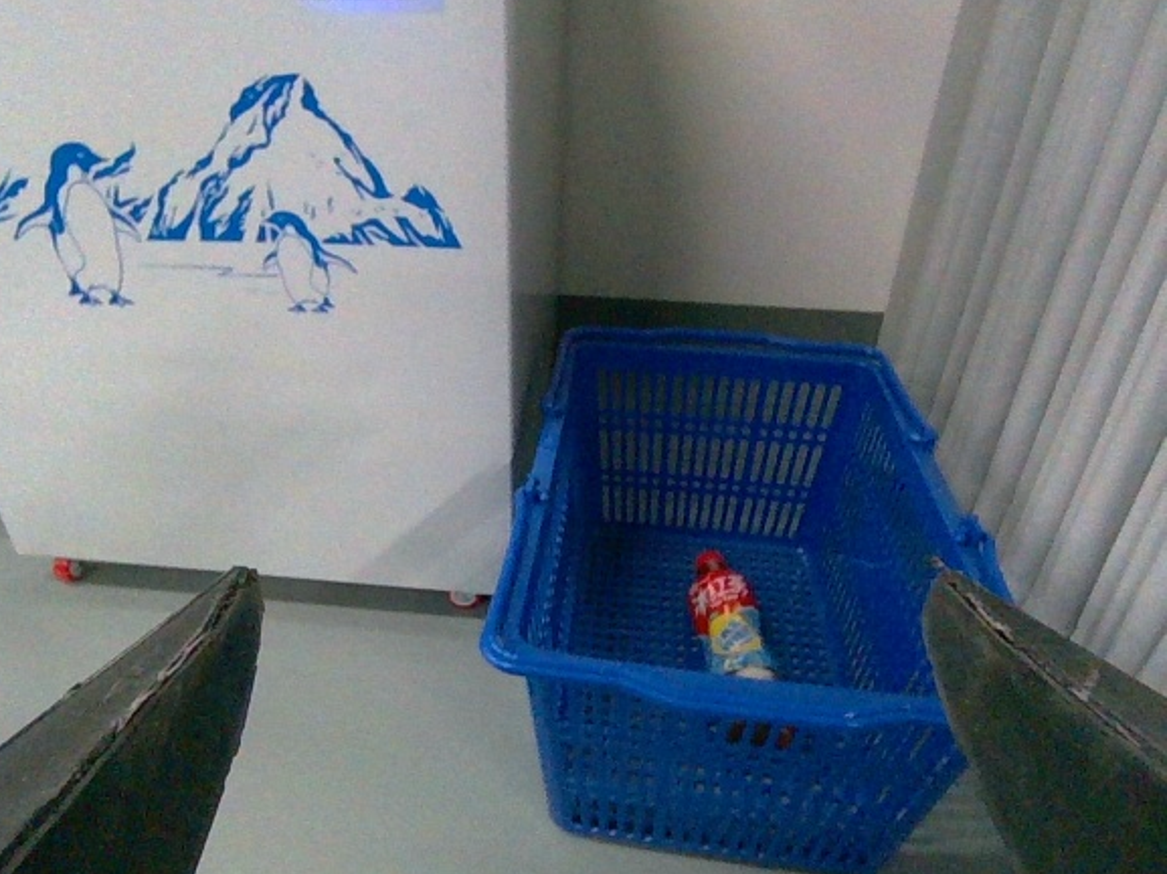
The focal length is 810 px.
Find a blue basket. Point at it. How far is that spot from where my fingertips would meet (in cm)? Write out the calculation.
Where the fingertips would meet: pixel (583, 599), depth ≈ 10.0 cm
Blue basket: pixel (777, 454), depth ≈ 86.8 cm
Forward = object depth − fingertip depth = 86.8 − 10.0 = 76.8 cm
Right of the fingertips ≈ 26.9 cm
Down from the fingertips ≈ 1.6 cm
Distance = √(forward² + right² + down²) = √(76.8² + 26.9² + 1.6²) = 81.4 cm
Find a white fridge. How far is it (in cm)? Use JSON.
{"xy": [217, 181], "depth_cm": 59.1}
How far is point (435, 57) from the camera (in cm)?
53.7
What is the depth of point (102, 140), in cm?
58.2
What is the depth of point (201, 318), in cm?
65.6
